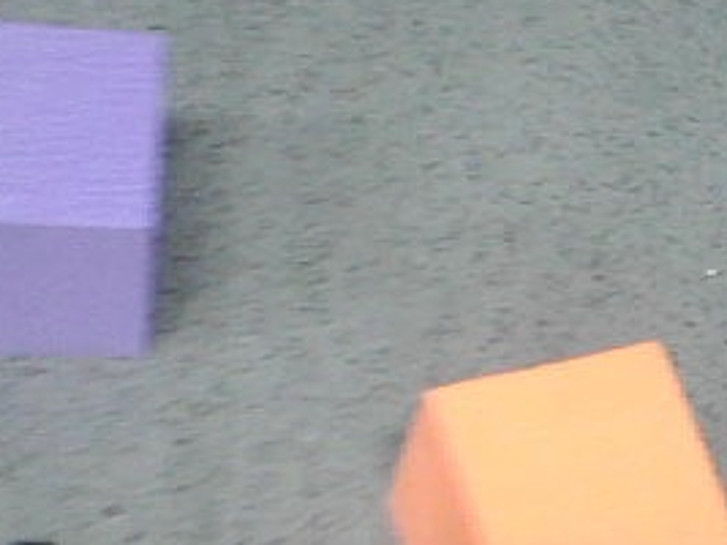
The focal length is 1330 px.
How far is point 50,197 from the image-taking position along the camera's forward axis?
0.313 m

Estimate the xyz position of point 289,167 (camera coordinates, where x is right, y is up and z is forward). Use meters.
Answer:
(-0.021, 0.031, 0.404)

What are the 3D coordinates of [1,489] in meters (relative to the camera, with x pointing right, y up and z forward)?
(-0.086, -0.052, 0.335)

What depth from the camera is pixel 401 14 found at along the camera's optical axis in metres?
0.446

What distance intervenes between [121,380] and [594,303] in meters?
0.137

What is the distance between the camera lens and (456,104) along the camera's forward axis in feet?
1.404

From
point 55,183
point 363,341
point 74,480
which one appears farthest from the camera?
point 363,341

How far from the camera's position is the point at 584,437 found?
296 mm

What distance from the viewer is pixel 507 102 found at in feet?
1.415

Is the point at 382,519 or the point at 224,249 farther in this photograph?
the point at 224,249

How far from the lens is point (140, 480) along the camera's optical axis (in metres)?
0.341

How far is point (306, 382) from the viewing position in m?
0.364

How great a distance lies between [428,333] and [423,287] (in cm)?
1.6

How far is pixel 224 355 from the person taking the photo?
364 mm

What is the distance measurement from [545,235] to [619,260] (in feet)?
0.078

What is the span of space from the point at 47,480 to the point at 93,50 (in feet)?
0.346

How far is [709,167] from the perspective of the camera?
1.407ft

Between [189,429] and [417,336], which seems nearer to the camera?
[189,429]

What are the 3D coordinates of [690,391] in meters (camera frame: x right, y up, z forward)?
(0.095, -0.034, 0.379)

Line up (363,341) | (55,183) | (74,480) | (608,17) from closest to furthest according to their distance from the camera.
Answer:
(55,183) < (74,480) < (363,341) < (608,17)

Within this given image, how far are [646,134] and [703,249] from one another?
0.046 m

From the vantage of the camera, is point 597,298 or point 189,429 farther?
point 597,298

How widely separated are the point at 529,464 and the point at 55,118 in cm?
13.7
